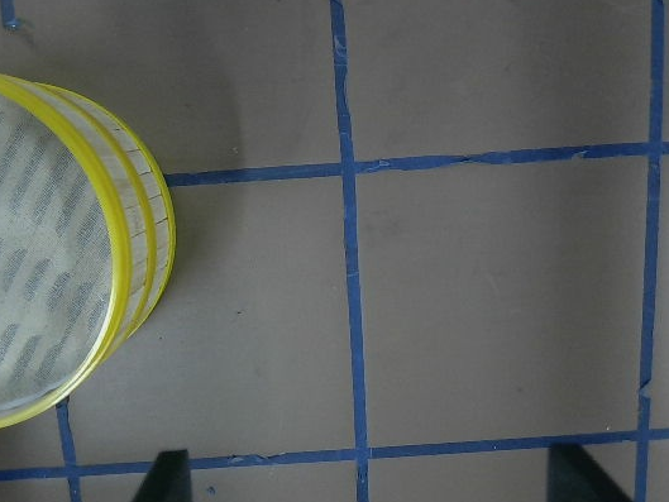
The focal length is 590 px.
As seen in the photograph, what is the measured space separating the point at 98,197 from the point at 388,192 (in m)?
0.217

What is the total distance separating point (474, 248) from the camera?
18.34 inches

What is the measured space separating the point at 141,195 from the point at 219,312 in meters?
0.128

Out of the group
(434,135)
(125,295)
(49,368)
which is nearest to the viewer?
(125,295)

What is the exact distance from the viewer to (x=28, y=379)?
1.263ft

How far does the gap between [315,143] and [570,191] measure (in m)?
0.201

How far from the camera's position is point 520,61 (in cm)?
44.0

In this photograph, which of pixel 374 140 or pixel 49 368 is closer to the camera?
pixel 49 368

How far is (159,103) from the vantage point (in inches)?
17.38

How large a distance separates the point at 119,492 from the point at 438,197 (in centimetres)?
36.4

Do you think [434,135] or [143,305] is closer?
[143,305]

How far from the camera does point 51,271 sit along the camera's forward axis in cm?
37.4

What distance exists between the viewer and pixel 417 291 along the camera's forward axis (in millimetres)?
472

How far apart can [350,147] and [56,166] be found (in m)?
0.207

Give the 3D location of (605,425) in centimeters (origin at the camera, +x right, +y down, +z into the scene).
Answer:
(22.6, 14.6, 49.8)

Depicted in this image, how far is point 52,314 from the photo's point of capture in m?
0.379

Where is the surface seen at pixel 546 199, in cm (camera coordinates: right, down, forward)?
(16.4, -4.0, 46.0)

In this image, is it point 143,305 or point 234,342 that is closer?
point 143,305

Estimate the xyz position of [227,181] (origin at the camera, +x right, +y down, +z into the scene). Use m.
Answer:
(-0.083, -0.054, 0.453)

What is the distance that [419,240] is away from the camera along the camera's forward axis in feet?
1.523

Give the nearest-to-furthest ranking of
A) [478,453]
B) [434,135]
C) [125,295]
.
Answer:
[125,295] → [434,135] → [478,453]

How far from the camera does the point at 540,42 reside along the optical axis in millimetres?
438
